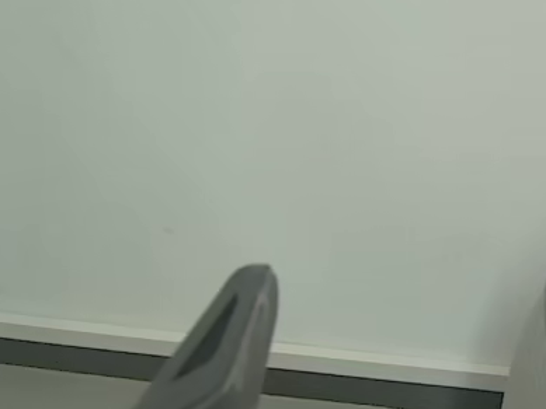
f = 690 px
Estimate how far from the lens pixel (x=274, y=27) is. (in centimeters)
Somewhere near 59.0 centimeters.
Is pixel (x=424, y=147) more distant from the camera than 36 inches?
Nope
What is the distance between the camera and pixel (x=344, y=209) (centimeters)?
Maybe 65.2 centimeters.
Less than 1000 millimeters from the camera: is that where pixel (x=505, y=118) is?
Yep
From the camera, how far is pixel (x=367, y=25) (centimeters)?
I'd say 56.8 centimeters.
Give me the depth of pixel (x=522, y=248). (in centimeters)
Its depth is about 62.2 centimeters.
